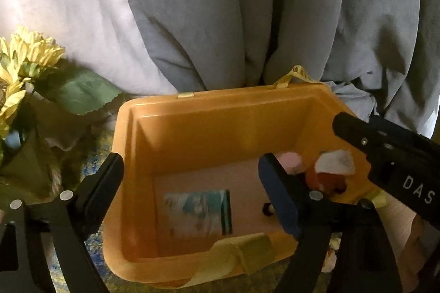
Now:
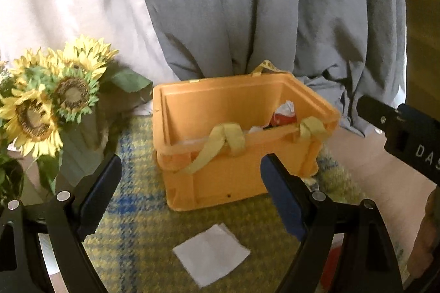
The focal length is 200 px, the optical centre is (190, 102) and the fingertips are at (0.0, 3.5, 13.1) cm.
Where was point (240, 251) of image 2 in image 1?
out of view
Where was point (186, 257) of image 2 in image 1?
out of view
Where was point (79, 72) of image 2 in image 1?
out of view
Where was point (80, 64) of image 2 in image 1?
[0, 80]
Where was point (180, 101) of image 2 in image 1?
[163, 126]
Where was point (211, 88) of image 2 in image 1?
[214, 107]
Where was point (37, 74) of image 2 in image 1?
out of view
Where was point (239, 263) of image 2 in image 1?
out of view
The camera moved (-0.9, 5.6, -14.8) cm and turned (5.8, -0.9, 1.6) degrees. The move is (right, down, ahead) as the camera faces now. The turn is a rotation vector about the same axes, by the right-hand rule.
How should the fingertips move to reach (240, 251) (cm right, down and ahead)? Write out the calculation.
Match in image 1: out of view, so can't triangulate
Depth ~ 20.8 cm
Right of the camera ~ 6.7 cm
Down from the camera ~ 20.2 cm
Offset = (right, down, depth) - fingertips = (6.7, 20.2, 20.8) - (0.0, 3.5, 13.1) = (6.7, 16.7, 7.7) cm
Between the fingers? no
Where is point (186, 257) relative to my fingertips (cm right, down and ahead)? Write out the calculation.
Match in image 1: out of view, so can't triangulate
Depth ~ 20.9 cm
Right of the camera ~ -0.7 cm
Down from the camera ~ 21.1 cm
Offset = (right, down, depth) - fingertips = (-0.7, 21.1, 20.9) - (0.0, 3.5, 13.1) = (-0.7, 17.6, 7.8) cm
Between the fingers? no
